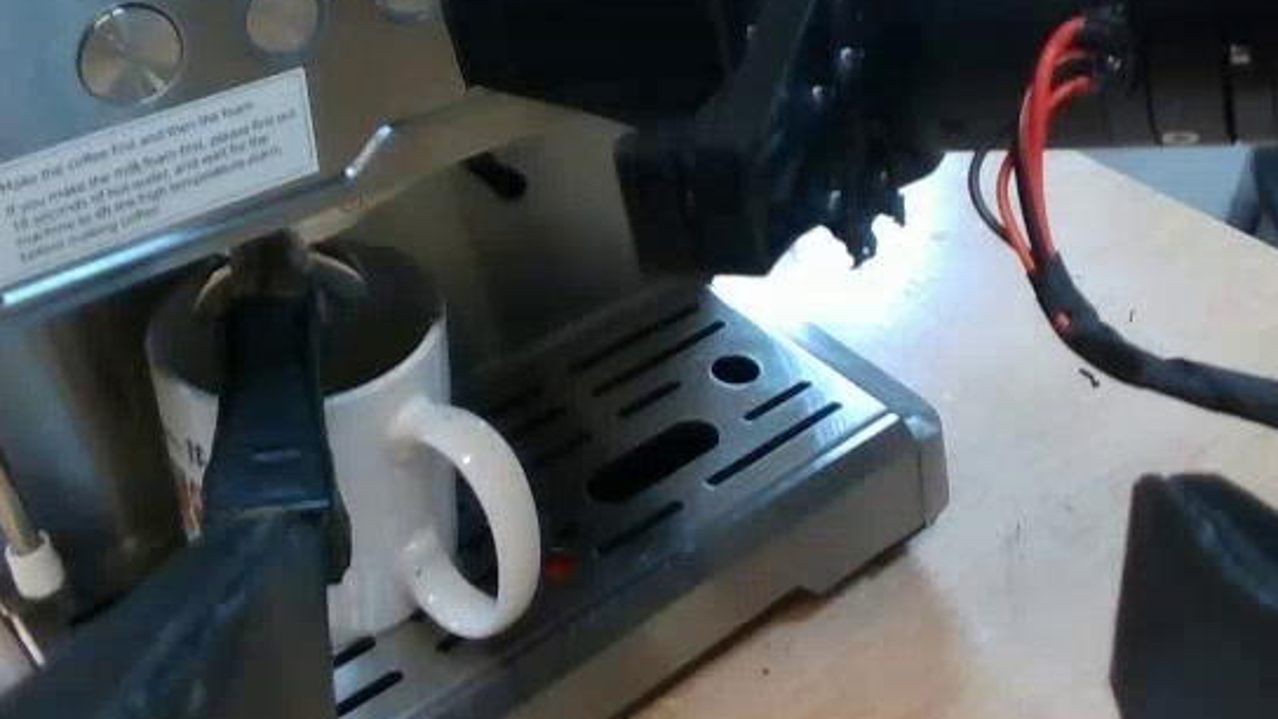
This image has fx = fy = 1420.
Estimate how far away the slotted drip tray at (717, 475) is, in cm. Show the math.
Actual size ~ 12.9 cm
Opposite edges: (481, 379), (671, 676)
Size in pixels = sqrt((671 - 481)**2 + (676 - 379)**2) = 353 px
Distance from the camera = focal length * actual size / size in pixels = 1420 * 12.9 / 353 = 51.9 cm
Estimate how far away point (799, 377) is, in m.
0.532
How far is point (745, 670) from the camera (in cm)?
49.2
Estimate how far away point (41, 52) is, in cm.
24.7
